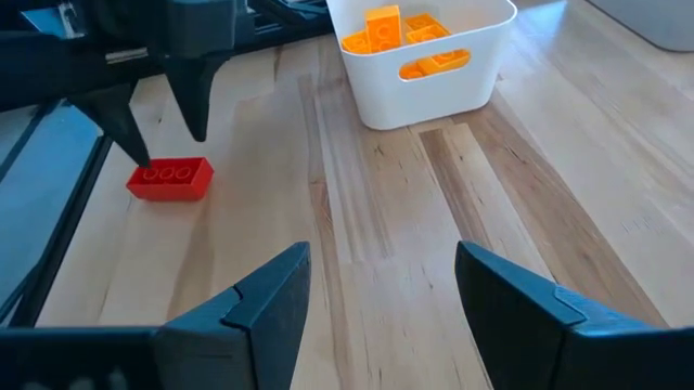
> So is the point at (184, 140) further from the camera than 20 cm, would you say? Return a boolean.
True
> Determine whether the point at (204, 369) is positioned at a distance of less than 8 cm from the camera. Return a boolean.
True
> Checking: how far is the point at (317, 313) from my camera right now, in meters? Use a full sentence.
Along the camera's viewing axis, the point at (317, 313) is 0.224 m out.
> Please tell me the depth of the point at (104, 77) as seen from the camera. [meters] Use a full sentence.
The z-distance from the camera to the point at (104, 77) is 0.185 m.
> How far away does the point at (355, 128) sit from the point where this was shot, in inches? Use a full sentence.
The point at (355, 128) appears at a camera distance of 13.0 in.
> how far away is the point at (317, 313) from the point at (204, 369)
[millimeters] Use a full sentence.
The straight-line distance between the point at (204, 369) and the point at (317, 313) is 188 mm.
